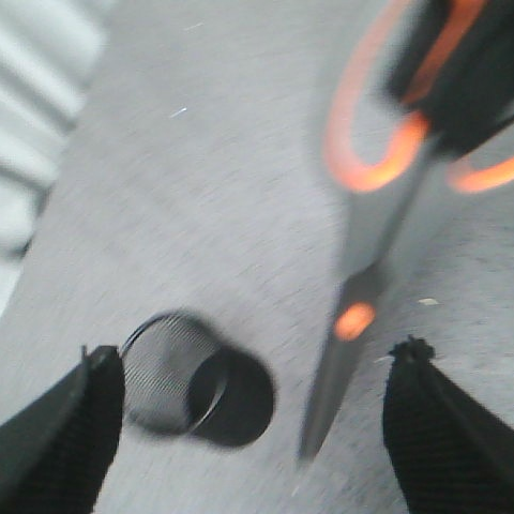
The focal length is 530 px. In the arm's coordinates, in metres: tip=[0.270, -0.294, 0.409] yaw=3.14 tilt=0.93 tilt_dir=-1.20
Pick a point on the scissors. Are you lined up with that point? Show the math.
Scissors: at (368, 246)
Spot straight below the gripper: (437, 478)
Offset right in the image ≈ 0.014 m (as if seen from straight overhead; perspective puts the point's pixel left of the landing spot)
Offset up in the image ≈ 0.065 m
Image right, in the arm's axes = (cos(yaw), sin(yaw)) = (cos(3.14), sin(3.14)) = (-1.000, 0.002)
Image up, in the arm's axes = (-sin(yaw), cos(yaw)) = (-0.002, -1.000)
Move = offset right × image right + offset up × image up = 0.014 × (-1.000, 0.002) + 0.065 × (-0.002, -1.000) = (-0.014, -0.065) m
Goal = tip + move = (0.270, -0.294) + (-0.014, -0.065) = (0.256, -0.359) m
Distance to move = √((-0.014)² + (-0.065)²) = 0.066 m
Lined up (within 0.02 m)? 0.066 ≥ 0.02, so no
